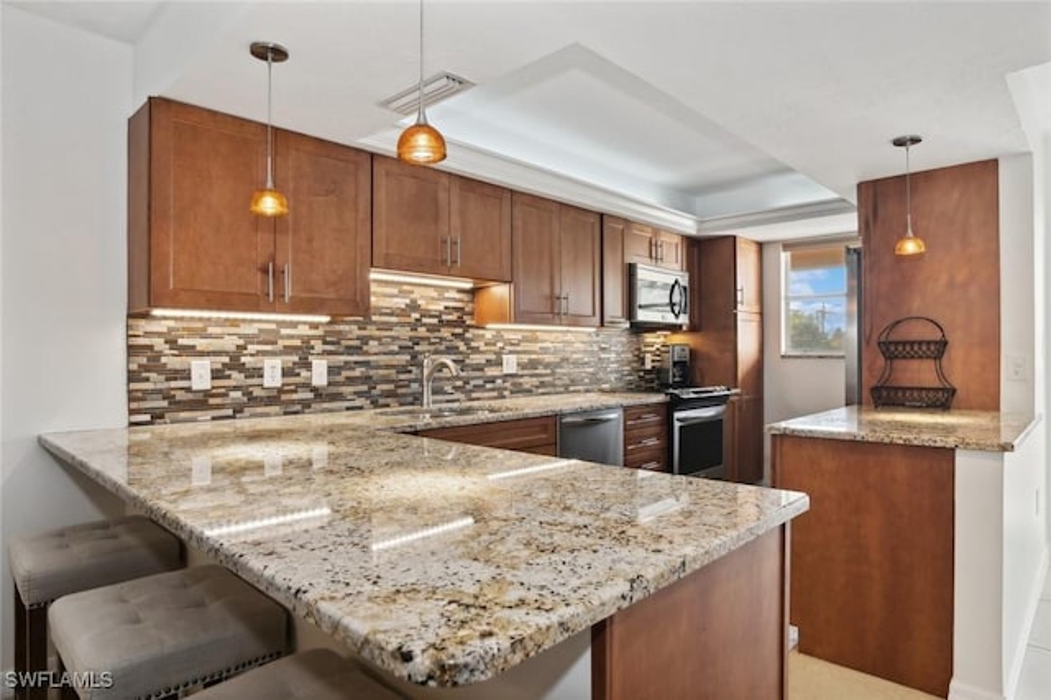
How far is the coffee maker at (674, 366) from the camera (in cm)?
512.5
